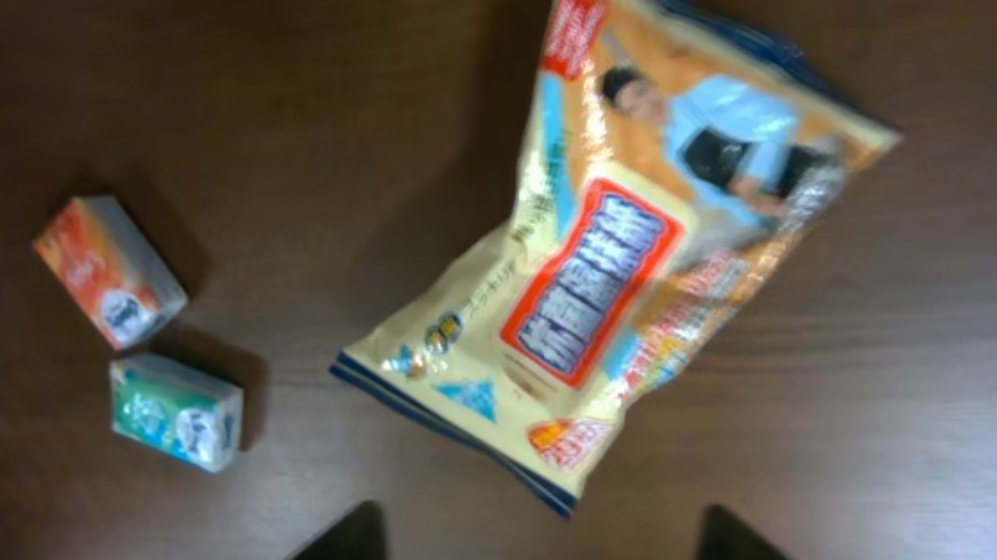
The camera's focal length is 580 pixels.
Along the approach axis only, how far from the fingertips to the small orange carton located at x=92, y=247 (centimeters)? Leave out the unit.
23.0
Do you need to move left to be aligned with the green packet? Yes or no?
Yes.
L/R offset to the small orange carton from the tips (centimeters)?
left: 24.7
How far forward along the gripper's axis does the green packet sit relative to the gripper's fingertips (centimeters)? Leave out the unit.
21.1
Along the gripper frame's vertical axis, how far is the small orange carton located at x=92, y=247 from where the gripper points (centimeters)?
down: 2.4
